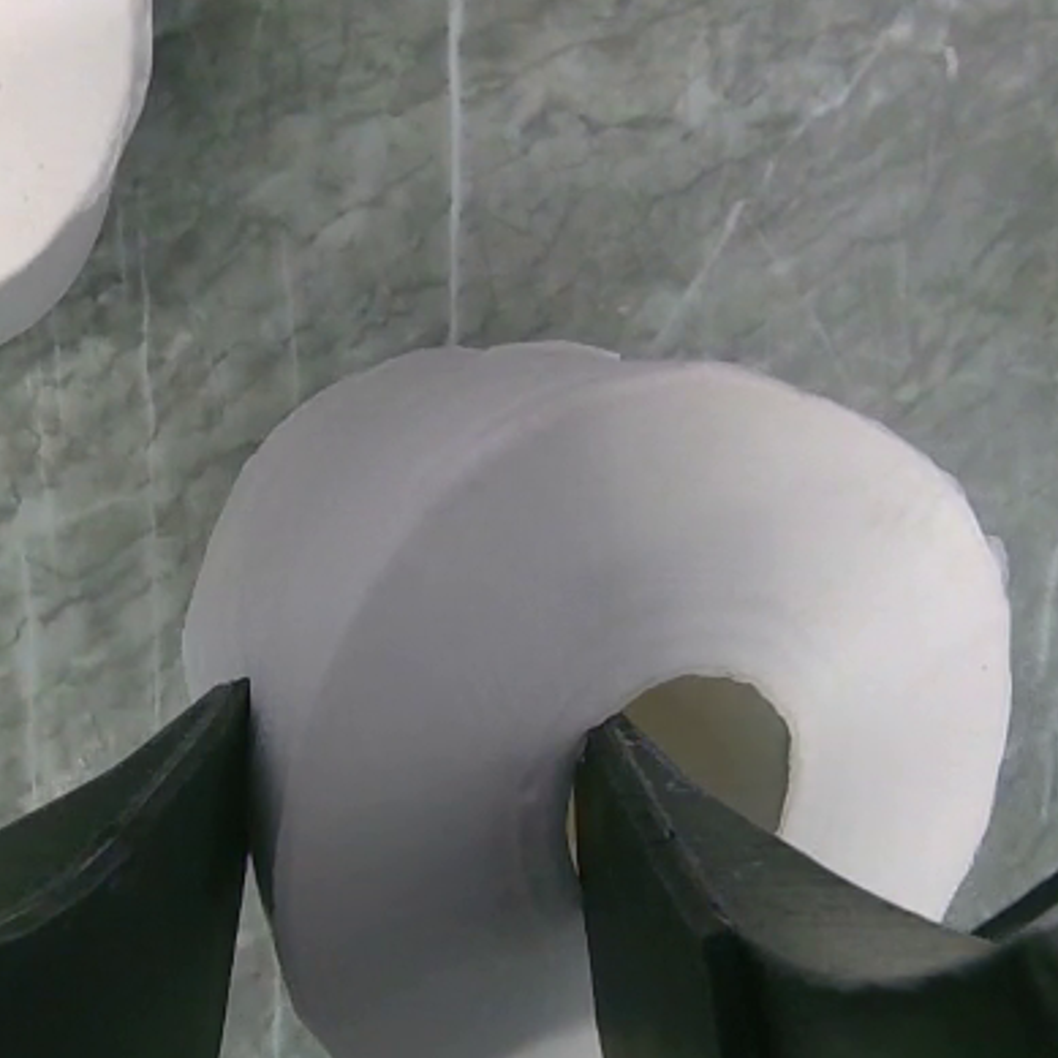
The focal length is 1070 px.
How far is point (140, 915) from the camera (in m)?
0.090
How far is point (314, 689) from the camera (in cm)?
11.8
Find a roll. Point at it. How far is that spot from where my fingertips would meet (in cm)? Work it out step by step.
Where the fingertips would meet: pixel (421, 718), depth ≈ 14.9 cm
Roll: pixel (477, 556), depth ≈ 11.9 cm
Ahead = object depth - fingertip depth = 11.9 - 14.9 = -3.0 cm
Right of the fingertips ≈ 0.7 cm
Down from the fingertips ≈ -2.2 cm
Total distance = √(ahead² + right² + down²) = √((-3.0)² + 0.7² + (-2.2)²) = 3.8 cm
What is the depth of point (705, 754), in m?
0.144
